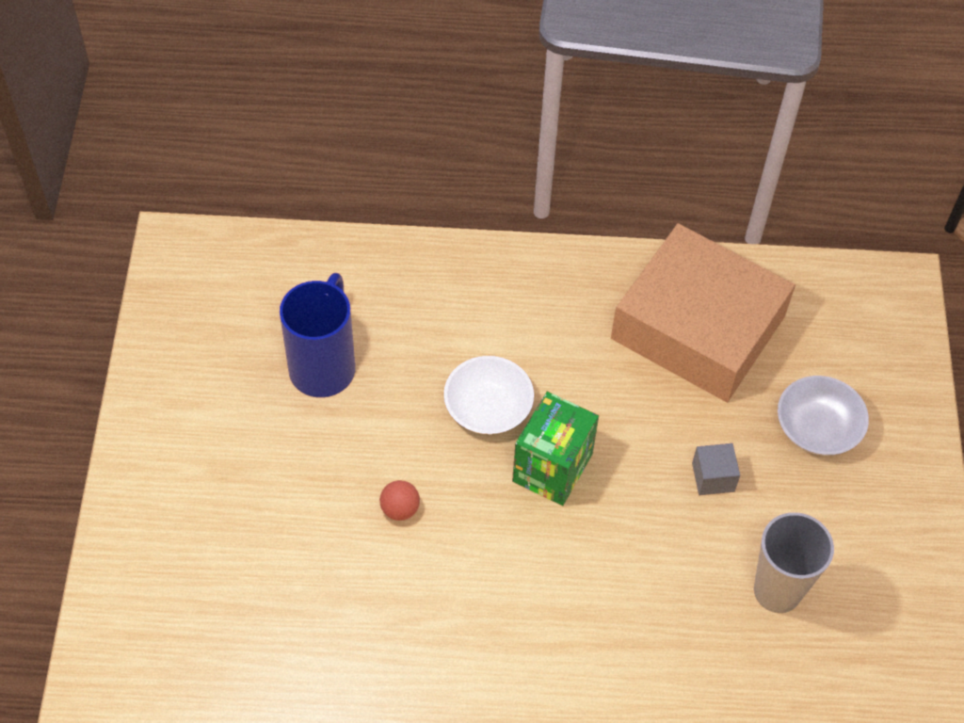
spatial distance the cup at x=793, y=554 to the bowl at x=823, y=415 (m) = 0.18
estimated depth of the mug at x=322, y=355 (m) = 1.61
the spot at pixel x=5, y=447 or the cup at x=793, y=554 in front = cup at x=793, y=554
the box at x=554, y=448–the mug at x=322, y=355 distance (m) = 0.25
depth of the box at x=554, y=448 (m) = 1.56
